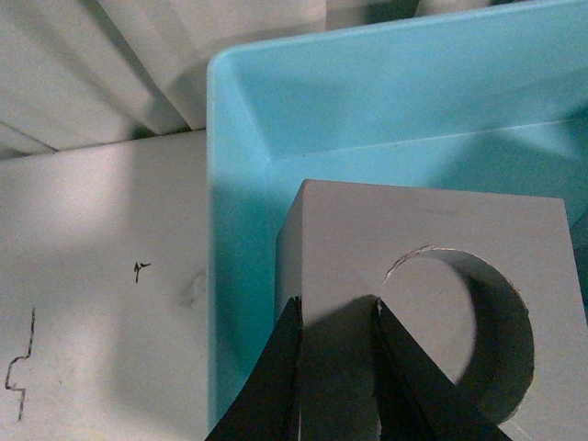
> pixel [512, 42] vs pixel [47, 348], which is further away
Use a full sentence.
Between pixel [47, 348] and pixel [512, 42], the one that lies farther from the camera is pixel [47, 348].
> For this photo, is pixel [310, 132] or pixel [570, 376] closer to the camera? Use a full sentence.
In the comparison between pixel [310, 132] and pixel [570, 376], the closer to the camera is pixel [570, 376].
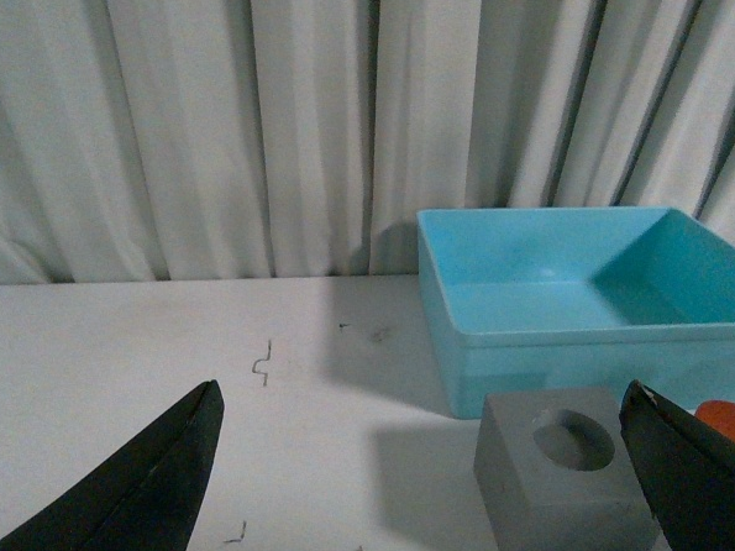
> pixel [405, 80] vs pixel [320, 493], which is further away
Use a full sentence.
Between pixel [320, 493] and pixel [405, 80], the one that lies farther from the camera is pixel [405, 80].
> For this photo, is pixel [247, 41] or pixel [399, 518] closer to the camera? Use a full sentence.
In the comparison between pixel [247, 41] and pixel [399, 518], the closer to the camera is pixel [399, 518].
